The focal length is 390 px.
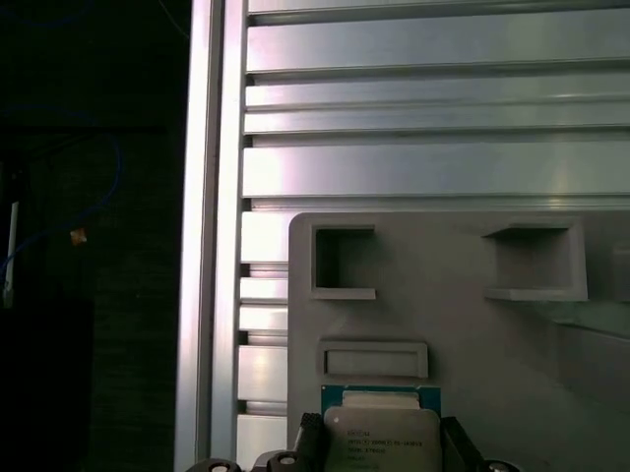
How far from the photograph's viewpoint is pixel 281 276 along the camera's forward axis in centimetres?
22.9

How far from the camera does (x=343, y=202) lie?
0.229 m

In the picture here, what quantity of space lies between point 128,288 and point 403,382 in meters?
1.049

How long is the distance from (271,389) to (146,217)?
39.41 inches

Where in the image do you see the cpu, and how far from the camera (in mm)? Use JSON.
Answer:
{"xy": [383, 445], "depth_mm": 120}

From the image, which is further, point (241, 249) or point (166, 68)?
point (166, 68)

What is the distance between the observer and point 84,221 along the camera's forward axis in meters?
1.118

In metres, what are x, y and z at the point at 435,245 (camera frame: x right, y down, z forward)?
(0.066, 0.003, 0.214)

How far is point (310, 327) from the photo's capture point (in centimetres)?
21.7

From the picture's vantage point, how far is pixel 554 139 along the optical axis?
0.721ft

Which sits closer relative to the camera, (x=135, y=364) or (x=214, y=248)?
(x=214, y=248)

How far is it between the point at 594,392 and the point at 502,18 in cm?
20.8

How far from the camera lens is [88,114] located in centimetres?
115.9

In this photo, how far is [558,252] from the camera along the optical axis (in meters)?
0.183

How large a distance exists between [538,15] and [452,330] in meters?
0.191

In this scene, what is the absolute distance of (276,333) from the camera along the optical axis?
227mm

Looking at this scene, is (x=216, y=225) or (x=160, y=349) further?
(x=160, y=349)

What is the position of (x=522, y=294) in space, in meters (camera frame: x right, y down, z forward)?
(0.093, 0.024, 0.173)
